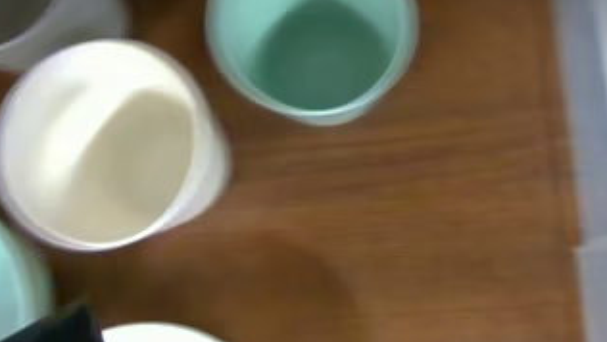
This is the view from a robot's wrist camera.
[request] Compute the depth of the point at (33,73) in camera coordinates. Measure in centimeters. Number only.
[reply] 25.1
[request] Would you say the point at (10,175) or the point at (571,154) is farther from the camera?
[reply] point at (571,154)
[request] How far away from the viewer does the point at (413,233) sit? Measure in centimeters. Number only.
[reply] 31.1
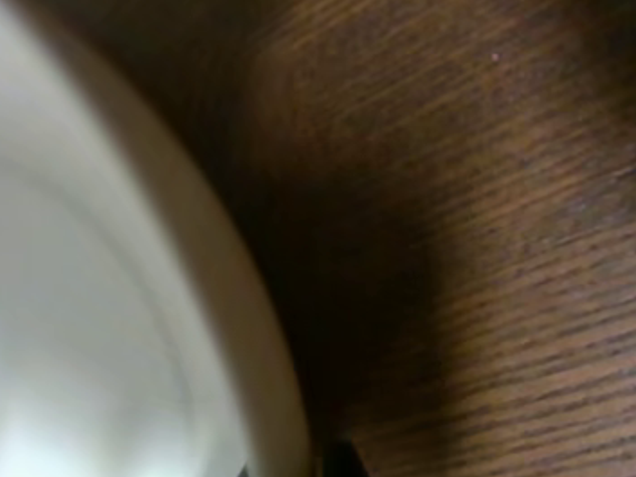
[request] Compute the depth of the point at (49,303) in camera coordinates. Measure in centimeters. Number only.
[reply] 12.1
[request] How far away from the viewer does the point at (451,409) sit? Measure in centimeters. Number only.
[reply] 10.3
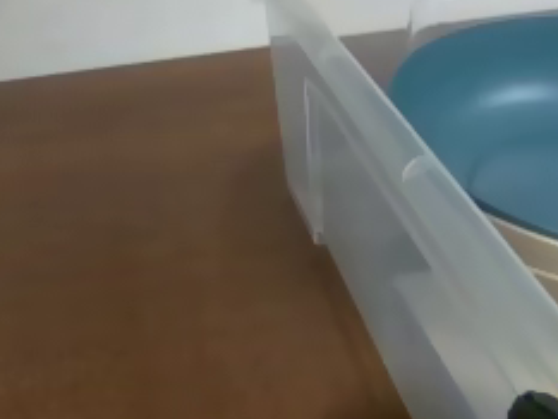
[request] Compute the depth of the point at (41,214) in camera coordinates. Measure in centimeters. Number only.
[reply] 43.9
[request] How far away from the viewer does the point at (113,204) sit? Measure in centimeters. Number only.
[reply] 44.5
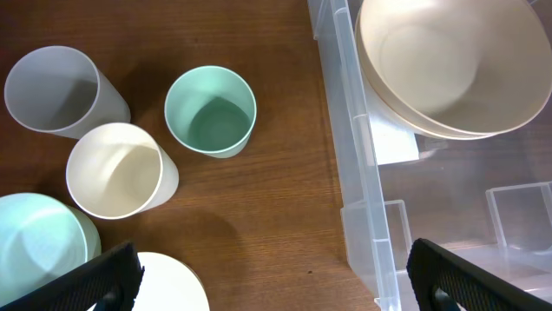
[request] Compute the depth of the point at (424,148) in camera coordinates. Measure in centimeters. Number only.
[reply] 32.5
[request] How far away from the viewer does the point at (238,28) sit? Measure in centimeters. Number only.
[reply] 34.8
